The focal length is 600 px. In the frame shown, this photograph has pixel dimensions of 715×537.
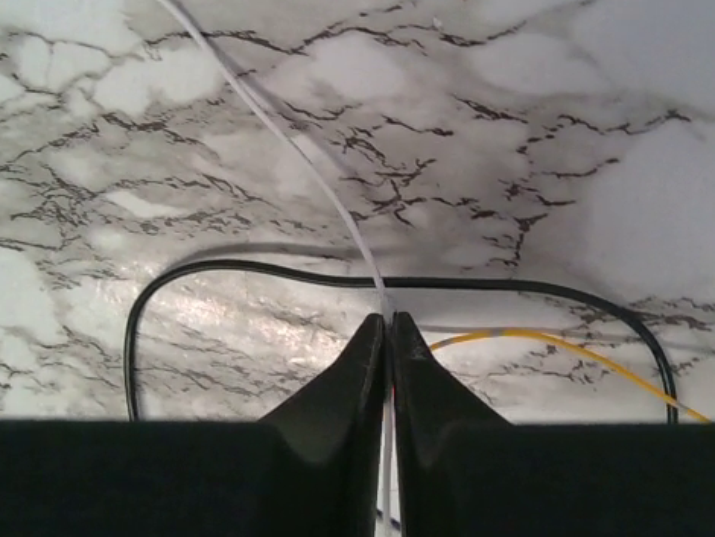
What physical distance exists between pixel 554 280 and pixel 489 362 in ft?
0.094

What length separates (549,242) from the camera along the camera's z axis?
141 mm

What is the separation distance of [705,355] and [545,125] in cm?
7.3

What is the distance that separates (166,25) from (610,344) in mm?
132

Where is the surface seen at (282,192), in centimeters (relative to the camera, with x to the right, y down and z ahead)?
(-1.8, -1.9, 14.8)

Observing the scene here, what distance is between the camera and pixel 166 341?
0.172 m

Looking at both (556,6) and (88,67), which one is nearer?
(556,6)

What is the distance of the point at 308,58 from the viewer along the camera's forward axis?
134mm

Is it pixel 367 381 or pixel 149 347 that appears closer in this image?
pixel 367 381

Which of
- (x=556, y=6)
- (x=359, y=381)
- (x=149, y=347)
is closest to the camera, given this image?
(x=359, y=381)

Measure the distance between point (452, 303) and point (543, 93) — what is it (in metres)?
0.056

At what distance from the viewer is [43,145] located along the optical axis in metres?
0.154

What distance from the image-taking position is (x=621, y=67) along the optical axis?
123 millimetres

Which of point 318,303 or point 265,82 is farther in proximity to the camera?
point 318,303

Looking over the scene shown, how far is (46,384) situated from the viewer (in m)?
0.186

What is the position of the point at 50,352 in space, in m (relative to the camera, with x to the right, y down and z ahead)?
(-0.089, 0.024, 0.181)

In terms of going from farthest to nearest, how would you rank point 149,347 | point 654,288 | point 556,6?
point 149,347 > point 654,288 > point 556,6

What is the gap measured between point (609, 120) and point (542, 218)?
2.6 centimetres

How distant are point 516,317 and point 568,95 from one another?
0.183 feet

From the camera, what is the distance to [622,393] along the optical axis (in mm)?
154

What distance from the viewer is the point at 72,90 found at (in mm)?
147

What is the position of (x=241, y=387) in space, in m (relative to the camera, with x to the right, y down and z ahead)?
(-0.033, 0.034, 0.174)

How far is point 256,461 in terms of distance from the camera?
33 mm
